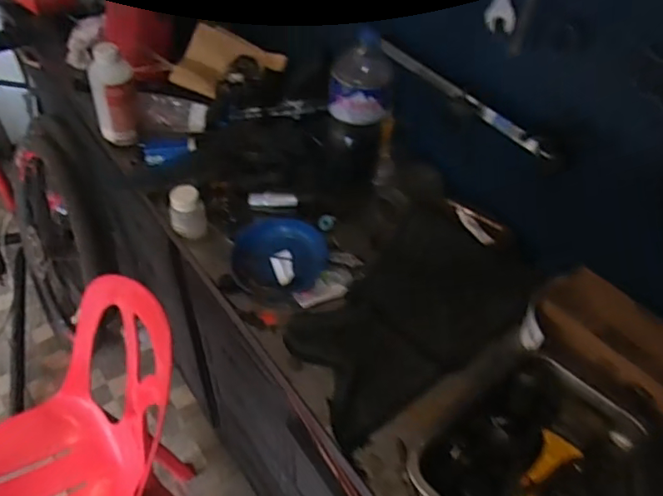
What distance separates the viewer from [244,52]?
3.811 ft

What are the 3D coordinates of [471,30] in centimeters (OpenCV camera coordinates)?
(18.4, -28.5, 71.3)

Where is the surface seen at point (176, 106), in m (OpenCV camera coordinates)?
(-0.296, -0.271, 1.038)

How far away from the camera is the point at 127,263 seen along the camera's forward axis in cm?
145.9

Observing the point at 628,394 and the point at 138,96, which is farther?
the point at 138,96

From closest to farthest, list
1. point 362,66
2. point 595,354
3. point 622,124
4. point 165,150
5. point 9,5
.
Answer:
point 622,124 < point 595,354 < point 362,66 < point 165,150 < point 9,5

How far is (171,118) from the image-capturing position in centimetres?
104.5

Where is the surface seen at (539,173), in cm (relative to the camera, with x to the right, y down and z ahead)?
(28.0, -10.0, 73.4)

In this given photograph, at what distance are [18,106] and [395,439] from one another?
2.225 meters

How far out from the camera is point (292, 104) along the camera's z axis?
3.291 ft

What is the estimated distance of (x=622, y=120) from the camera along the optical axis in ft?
1.988

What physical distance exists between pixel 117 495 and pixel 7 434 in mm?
251

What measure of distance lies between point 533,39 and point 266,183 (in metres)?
0.478

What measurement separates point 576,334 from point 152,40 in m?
0.975

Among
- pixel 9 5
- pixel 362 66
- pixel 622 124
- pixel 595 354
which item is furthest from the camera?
pixel 9 5

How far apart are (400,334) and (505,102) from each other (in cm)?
34.0

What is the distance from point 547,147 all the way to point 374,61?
25.9 cm

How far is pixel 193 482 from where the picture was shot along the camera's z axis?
1.454 metres

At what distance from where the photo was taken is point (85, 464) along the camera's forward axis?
104.5 cm

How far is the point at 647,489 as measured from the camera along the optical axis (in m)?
0.573

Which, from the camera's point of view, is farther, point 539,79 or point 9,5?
point 9,5

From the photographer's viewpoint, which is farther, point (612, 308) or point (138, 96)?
point (138, 96)

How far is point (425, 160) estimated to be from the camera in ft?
2.942
